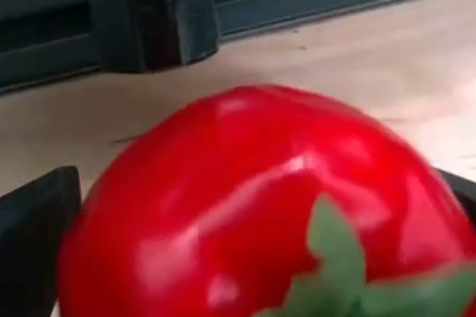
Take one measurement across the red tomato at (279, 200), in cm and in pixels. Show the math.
Real size ≈ 6.2 cm
Edges: (59, 271), (418, 156)
Size in pixels = √((418 - 59)² + (271 - 156)²) = 377 px
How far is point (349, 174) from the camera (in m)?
0.070
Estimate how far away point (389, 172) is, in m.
0.072
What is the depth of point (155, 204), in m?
0.070
